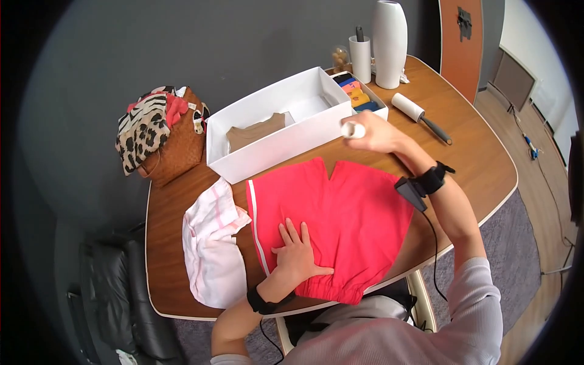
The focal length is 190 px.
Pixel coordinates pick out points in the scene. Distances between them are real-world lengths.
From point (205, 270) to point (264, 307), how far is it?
19.0 centimetres

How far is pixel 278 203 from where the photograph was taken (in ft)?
1.420

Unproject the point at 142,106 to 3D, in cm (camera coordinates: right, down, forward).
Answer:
(-49.1, -22.5, 40.0)

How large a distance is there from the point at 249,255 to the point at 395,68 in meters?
0.677

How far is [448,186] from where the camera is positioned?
0.212m

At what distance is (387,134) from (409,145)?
3.9 centimetres

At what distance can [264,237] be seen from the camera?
40.3 cm

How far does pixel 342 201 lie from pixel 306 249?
0.130 metres

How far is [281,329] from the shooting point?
0.458m

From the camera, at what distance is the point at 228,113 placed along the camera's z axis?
1.755 ft

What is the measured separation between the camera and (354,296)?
0.961 feet

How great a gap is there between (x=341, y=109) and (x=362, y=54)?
0.257 m

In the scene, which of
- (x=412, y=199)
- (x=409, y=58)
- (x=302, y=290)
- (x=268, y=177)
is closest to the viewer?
(x=412, y=199)

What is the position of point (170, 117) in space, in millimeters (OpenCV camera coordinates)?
(-377, -180, 435)

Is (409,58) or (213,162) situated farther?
(409,58)

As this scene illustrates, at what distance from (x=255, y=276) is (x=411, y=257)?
0.339m

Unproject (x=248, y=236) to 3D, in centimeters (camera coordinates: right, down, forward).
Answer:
(-11.9, 14.1, 42.2)

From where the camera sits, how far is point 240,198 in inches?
18.74

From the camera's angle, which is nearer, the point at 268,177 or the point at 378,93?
the point at 268,177

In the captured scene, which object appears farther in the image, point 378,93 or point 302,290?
point 378,93

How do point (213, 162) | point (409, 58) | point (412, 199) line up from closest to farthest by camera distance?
point (412, 199) < point (213, 162) < point (409, 58)

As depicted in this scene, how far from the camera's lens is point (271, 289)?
0.264 m

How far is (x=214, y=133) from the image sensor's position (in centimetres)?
50.2
